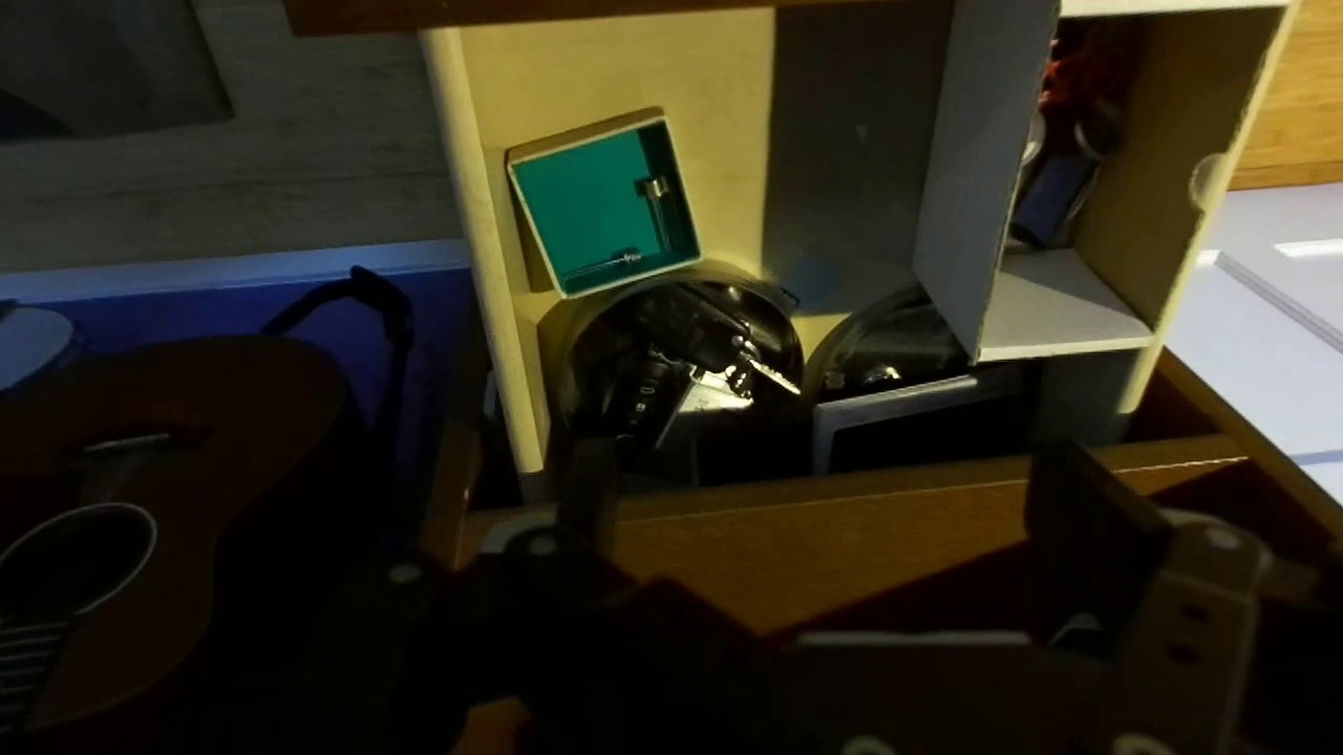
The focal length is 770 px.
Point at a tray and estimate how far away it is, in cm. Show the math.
Position in the image: (594, 206)
Edges: (529, 227), (681, 183)
Size in pixels = sqrt((681 - 529)**2 + (227 - 183)**2) = 158 px
Physical size ~ 7.2 cm
Depth = focal length * physical size / size in pixels = 770 * 7.2 / 158 = 35.1 cm
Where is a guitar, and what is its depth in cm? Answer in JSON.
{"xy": [261, 451], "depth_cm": 70.8}
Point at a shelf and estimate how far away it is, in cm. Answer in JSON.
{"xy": [757, 555], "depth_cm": 33.7}
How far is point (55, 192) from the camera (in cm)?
124.9
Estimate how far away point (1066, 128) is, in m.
0.342
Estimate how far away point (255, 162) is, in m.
1.256
